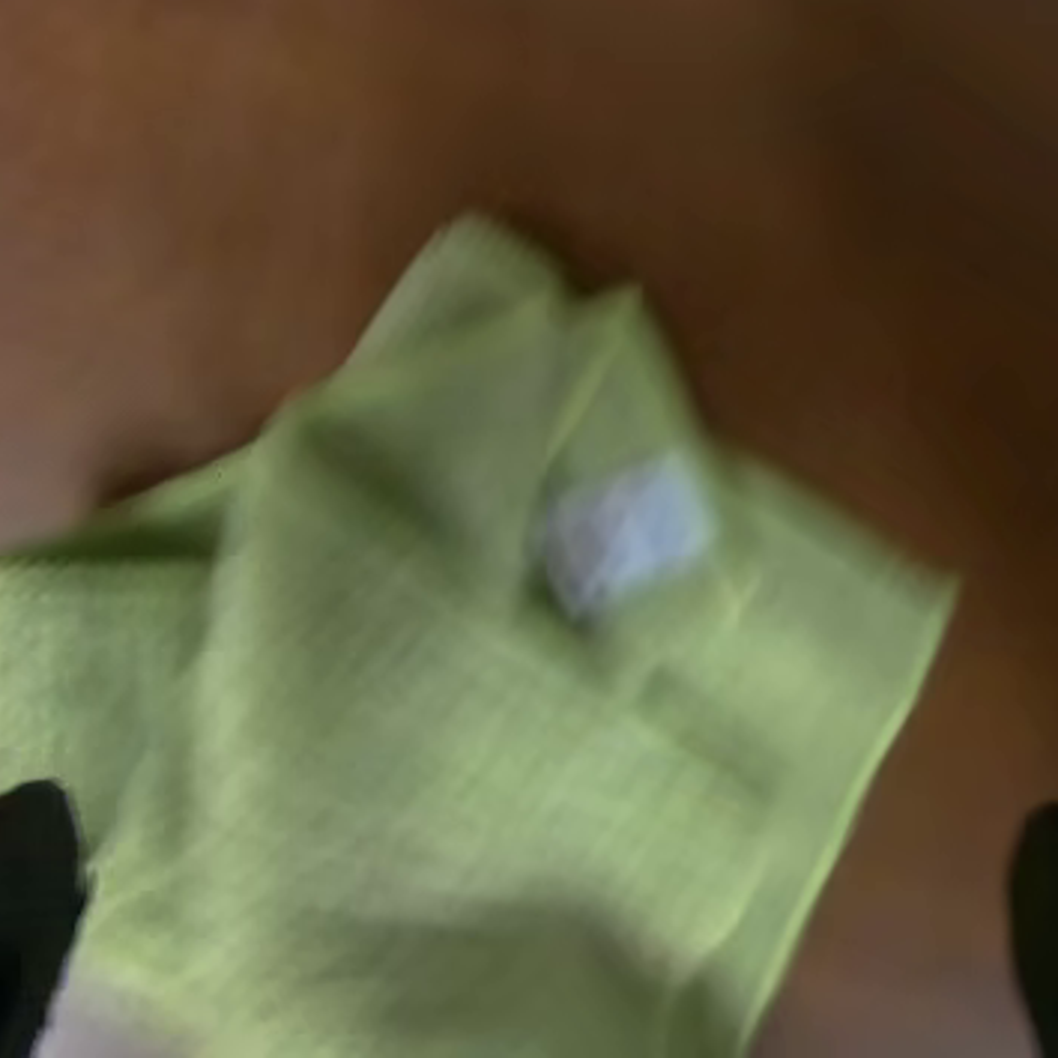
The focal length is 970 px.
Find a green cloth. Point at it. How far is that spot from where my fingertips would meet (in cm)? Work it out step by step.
Where the fingertips would meet: pixel (536, 872), depth ≈ 9.5 cm
Green cloth: pixel (464, 739), depth ≈ 20.7 cm
Ahead = object depth − fingertip depth = 20.7 − 9.5 = 11.2 cm
Right of the fingertips ≈ -1.5 cm
Down from the fingertips ≈ 1.3 cm
Straight-line distance = √(ahead² + right² + down²) = √(11.2² + (-1.5)² + 1.3²) = 11.4 cm
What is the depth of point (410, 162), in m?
0.20
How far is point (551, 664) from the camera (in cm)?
21.3
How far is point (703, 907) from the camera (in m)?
0.22
